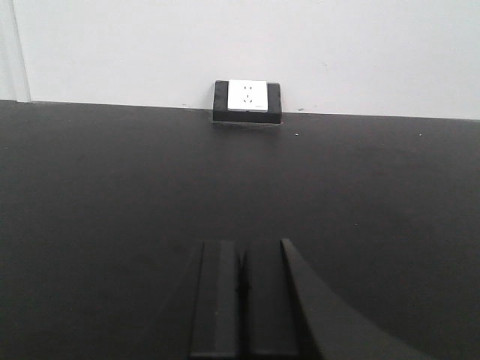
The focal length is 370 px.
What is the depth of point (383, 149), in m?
0.674
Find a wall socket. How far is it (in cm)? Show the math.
Position in the image: (247, 94)
Endpoints: (228, 95), (267, 96)
Span in the image = √((267 - 228)² + (96 - 95)²) = 39 px
True span ≈ 8.3 cm
Distance = focal length × true span / span in the image = 370 × 8.3 / 39 = 78.7 cm
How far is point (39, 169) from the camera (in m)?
0.540
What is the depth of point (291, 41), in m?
0.792
